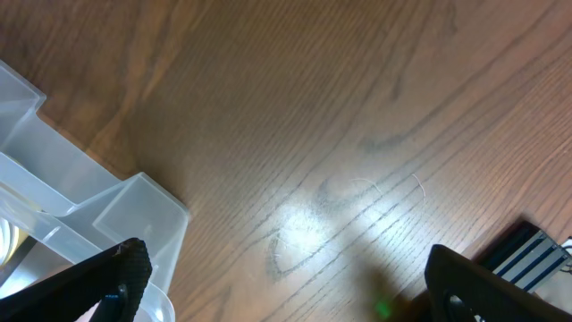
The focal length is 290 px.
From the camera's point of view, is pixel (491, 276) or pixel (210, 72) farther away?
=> pixel (210, 72)
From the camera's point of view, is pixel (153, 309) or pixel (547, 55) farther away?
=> pixel (547, 55)
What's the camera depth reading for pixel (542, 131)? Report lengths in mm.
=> 287
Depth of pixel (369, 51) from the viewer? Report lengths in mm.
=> 258
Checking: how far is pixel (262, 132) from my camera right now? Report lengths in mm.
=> 273
